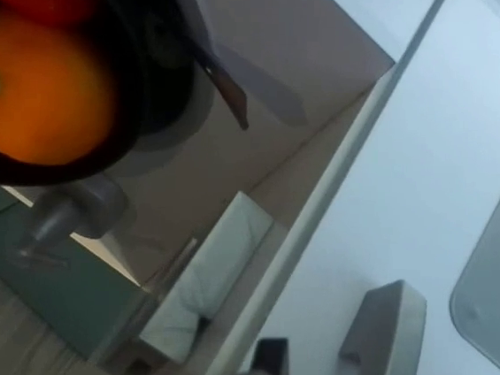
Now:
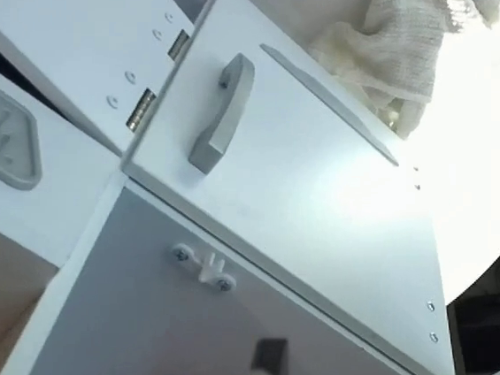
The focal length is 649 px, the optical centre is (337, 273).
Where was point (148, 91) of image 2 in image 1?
out of view
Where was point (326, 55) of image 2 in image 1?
out of view
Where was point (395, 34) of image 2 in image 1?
out of view
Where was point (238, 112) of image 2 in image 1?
out of view
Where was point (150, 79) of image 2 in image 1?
out of view
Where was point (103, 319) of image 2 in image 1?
hidden
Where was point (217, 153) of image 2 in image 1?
out of view
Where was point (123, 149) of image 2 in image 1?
out of view
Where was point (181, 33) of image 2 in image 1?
out of view
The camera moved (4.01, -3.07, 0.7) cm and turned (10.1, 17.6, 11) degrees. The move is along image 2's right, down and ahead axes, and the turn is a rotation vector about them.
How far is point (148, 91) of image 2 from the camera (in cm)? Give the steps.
Same point in image 1: out of view, so can't triangulate
Depth by eye ≈ 37.2 cm
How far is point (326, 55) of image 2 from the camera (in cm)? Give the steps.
Same point in image 1: out of view, so can't triangulate
Depth by eye ≈ 61.9 cm
